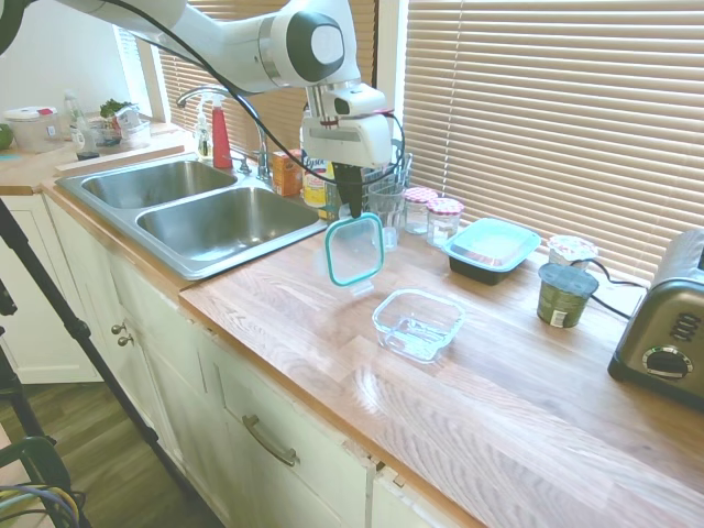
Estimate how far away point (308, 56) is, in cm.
53.2
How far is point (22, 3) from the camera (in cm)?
26.3
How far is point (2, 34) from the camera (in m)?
0.255
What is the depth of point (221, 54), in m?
0.568
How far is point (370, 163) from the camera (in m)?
0.642
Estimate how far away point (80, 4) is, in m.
0.356
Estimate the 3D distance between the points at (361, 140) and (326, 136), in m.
0.093
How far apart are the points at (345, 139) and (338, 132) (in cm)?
2.3
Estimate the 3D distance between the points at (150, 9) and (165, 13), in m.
0.016
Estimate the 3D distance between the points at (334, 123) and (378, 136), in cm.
8.3
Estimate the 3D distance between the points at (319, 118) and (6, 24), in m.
0.481
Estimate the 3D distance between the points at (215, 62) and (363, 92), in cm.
20.5
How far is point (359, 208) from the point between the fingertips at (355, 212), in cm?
1.3
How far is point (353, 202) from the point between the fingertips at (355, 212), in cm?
2.8
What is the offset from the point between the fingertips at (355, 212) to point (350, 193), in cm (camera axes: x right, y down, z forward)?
-1.0, -3.0, -3.1
